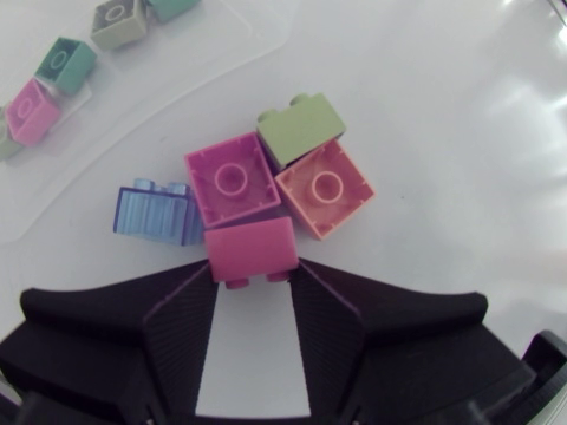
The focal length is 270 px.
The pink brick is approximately 0.7 inches in width.
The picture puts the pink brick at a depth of 3.5 inches.
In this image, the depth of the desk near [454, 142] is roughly 5.1 inches.
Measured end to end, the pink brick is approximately 1.2 inches.
